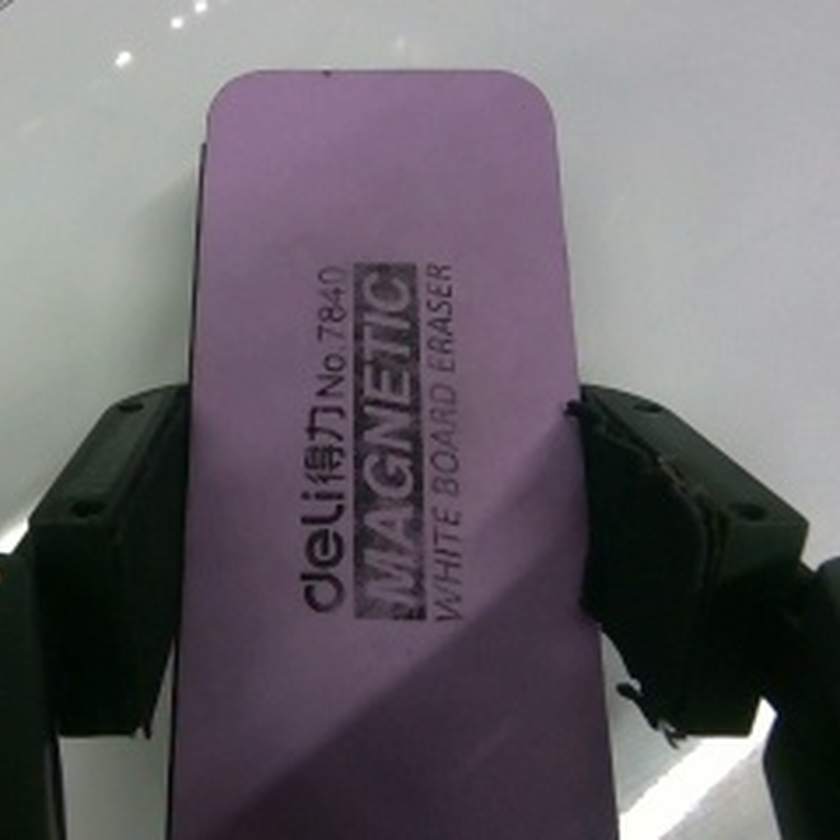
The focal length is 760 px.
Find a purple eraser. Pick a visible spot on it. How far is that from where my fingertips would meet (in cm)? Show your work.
Where the fingertips would meet: pixel (373, 471), depth ≈ 11.4 cm
Purple eraser: pixel (393, 715), depth ≈ 7.8 cm
Ahead = object depth - fingertip depth = 7.8 - 11.4 = -3.6 cm
Right of the fingertips ≈ -0.1 cm
Down from the fingertips ≈ 2.3 cm
Total distance = sqrt(ahead^2 + right^2 + down^2) = sqrt((-3.6)^2 + (-0.1)^2 + 2.3^2) = 4.3 cm
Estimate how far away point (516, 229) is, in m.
0.094
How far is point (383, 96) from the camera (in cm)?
9.9
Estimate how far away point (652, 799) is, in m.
0.109
